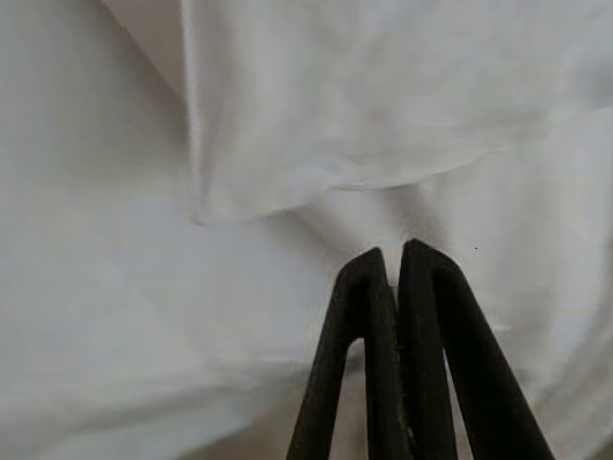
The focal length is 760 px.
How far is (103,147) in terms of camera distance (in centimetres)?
26.3

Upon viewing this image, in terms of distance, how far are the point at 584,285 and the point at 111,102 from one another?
0.840 ft

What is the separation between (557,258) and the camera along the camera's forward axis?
1.209 feet

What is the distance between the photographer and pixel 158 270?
0.281m

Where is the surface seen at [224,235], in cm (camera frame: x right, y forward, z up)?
(-3.2, 29.9, -0.3)

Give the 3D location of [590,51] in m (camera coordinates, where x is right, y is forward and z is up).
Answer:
(0.115, 0.308, 0.071)

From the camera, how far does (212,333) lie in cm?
30.6

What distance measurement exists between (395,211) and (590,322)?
166 mm

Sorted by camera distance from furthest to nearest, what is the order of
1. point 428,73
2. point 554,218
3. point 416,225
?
point 554,218
point 416,225
point 428,73

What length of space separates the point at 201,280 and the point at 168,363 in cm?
3.5

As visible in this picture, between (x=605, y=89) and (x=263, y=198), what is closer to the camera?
(x=263, y=198)

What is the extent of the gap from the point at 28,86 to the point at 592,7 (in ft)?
0.683

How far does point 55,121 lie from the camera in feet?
0.825

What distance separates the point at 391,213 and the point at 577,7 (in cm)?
10.4

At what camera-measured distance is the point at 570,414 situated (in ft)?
1.390

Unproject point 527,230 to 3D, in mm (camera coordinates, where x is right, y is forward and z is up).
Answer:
(102, 345, 0)

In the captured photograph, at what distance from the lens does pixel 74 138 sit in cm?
25.6

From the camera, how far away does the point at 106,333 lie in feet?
0.886

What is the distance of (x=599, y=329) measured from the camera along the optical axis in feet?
1.325

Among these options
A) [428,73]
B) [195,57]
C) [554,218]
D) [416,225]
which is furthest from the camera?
[554,218]

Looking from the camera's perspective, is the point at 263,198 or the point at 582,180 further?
the point at 582,180

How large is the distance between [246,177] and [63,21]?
0.083m

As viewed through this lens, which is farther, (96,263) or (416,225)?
(416,225)
